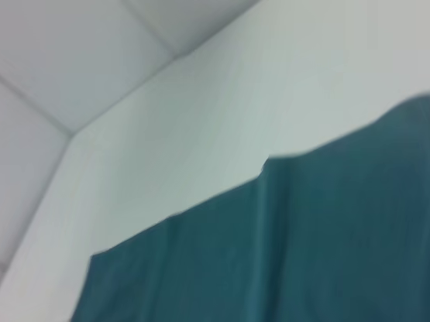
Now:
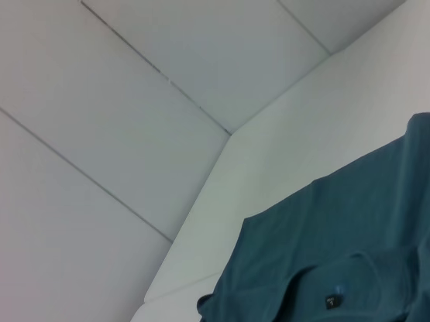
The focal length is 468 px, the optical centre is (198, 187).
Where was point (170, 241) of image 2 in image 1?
[3, 269]
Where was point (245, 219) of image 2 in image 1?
[92, 256]
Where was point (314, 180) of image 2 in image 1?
[167, 217]
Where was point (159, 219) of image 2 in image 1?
out of view
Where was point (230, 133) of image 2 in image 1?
[72, 134]
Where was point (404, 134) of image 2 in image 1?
[258, 175]
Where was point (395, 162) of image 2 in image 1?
[252, 212]
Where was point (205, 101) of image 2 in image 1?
[40, 97]
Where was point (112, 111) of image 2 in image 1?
out of view
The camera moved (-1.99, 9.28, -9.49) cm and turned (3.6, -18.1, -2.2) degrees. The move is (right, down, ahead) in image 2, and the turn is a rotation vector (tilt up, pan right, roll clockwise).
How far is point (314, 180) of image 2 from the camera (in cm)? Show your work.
In image 1: (167, 217)
Lens distortion: small
Corrected for the turn = (167, 217) rotated by (-3.6, 18.1, 2.2) degrees = (316, 250)
Parallax in y = 250 - 180 = 70 px
Pixels from centre = 250 - 187 = 63 px
Depth = (focal length * move down - pixels from centre * move ahead) / parallax = (468 * 9.28 - 63 * (-9.49)) / 70 = (4343.04 - (-597.87)) / 70 = 4940.91 / 70 = 70.6 cm
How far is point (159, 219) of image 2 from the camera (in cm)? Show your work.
In image 1: out of view, so can't triangulate
Depth: about 116.8 cm
